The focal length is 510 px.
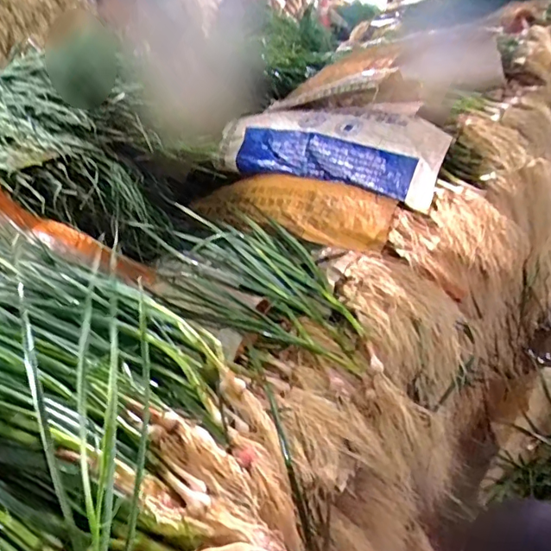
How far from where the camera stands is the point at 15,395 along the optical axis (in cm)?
45.3

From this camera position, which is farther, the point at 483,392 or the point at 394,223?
the point at 483,392

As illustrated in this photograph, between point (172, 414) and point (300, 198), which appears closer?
point (172, 414)

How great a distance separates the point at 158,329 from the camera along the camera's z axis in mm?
665

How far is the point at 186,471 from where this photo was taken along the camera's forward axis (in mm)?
469

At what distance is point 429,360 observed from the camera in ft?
2.547

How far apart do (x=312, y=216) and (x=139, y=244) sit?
1.155ft

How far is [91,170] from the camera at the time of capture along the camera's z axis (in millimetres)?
1044

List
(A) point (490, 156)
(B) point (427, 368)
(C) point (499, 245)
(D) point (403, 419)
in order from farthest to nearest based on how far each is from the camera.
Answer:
1. (A) point (490, 156)
2. (C) point (499, 245)
3. (B) point (427, 368)
4. (D) point (403, 419)

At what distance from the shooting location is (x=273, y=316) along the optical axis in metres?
0.792

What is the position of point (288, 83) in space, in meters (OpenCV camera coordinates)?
(0.040, -0.620, 1.645)

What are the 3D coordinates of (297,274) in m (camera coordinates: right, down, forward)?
(0.039, -0.002, 0.906)

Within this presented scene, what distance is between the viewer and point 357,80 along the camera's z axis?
1.089 metres

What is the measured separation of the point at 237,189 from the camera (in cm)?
118.5

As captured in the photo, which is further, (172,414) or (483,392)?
(483,392)

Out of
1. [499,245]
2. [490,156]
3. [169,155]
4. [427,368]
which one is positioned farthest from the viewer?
[169,155]

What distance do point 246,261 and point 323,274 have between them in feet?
0.449

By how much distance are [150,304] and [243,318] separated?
0.521ft

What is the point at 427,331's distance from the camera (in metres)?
0.788

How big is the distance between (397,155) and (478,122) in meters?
0.248

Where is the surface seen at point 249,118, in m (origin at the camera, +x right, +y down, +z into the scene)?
(-0.062, -0.370, 1.202)

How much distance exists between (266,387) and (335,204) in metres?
0.483

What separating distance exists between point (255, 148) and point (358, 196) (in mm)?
307
